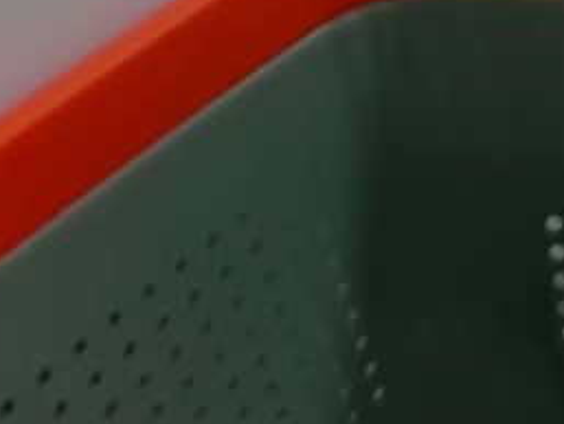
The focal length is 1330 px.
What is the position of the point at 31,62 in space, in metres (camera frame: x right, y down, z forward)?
(-0.052, -0.031, 0.286)

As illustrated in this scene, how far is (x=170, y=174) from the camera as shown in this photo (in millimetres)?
300

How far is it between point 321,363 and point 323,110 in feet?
0.236

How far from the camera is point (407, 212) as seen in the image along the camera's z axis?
0.353 m

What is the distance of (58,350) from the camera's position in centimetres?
29.2

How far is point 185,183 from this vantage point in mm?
303

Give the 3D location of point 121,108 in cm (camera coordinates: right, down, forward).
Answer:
(-3.4, -2.2, 28.6)

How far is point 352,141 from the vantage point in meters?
0.335

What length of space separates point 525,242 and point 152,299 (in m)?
0.108

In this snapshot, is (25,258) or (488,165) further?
(488,165)

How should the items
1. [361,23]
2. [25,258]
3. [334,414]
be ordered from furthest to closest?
1. [334,414]
2. [361,23]
3. [25,258]

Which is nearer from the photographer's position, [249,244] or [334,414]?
[249,244]

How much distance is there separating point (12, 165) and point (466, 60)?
4.55 inches

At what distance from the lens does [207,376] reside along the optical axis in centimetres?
32.6

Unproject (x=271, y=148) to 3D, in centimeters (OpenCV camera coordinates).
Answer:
(-0.3, -1.5, 31.8)

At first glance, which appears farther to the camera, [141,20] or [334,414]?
[334,414]

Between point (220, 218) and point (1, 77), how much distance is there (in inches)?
2.41

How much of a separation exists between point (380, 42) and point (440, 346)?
9.9cm

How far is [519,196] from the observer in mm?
347

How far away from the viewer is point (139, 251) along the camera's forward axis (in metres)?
0.300

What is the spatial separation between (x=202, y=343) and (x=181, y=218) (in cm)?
3.5

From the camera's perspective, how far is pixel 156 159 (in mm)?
295

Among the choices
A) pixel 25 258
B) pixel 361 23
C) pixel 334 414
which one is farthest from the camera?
pixel 334 414
